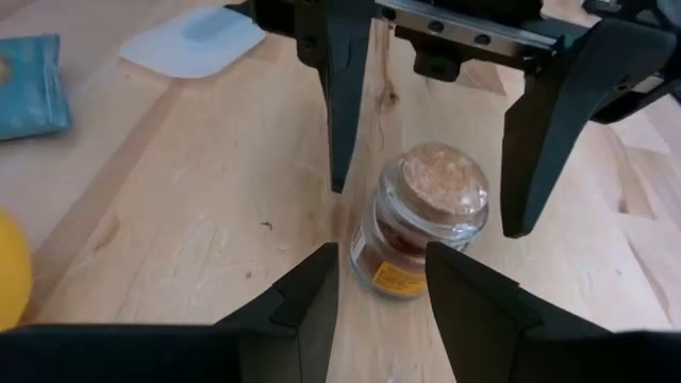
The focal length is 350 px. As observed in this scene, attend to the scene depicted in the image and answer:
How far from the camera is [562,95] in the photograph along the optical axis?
122 millimetres

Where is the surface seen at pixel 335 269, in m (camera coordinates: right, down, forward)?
(-0.002, 0.019, 0.089)

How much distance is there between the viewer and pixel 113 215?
14.2 cm

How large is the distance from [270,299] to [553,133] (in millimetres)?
113

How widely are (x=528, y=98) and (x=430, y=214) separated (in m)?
0.08

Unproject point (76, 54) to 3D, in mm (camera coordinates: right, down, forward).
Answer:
(-155, -82, 198)

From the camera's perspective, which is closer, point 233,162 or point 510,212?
point 510,212

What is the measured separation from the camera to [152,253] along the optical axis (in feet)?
0.45

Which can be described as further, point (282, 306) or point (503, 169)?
point (503, 169)

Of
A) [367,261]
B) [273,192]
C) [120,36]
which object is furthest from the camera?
[120,36]

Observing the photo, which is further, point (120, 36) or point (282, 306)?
point (120, 36)

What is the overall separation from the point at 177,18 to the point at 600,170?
1.010ft

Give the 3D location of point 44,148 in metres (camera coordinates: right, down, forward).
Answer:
(-0.136, -0.022, 0.155)

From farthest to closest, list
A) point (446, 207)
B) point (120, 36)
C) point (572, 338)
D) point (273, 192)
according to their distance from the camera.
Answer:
1. point (120, 36)
2. point (273, 192)
3. point (446, 207)
4. point (572, 338)

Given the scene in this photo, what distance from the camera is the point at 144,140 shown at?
0.17 meters

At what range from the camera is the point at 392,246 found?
0.386ft

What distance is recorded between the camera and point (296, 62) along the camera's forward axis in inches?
9.37

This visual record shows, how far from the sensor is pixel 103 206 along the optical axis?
143mm

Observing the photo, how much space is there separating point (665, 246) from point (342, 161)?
0.674 feet

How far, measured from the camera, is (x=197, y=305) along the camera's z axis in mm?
127

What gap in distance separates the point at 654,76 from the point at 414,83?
0.457 ft

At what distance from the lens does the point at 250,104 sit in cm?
20.1

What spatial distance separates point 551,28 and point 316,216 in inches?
5.02
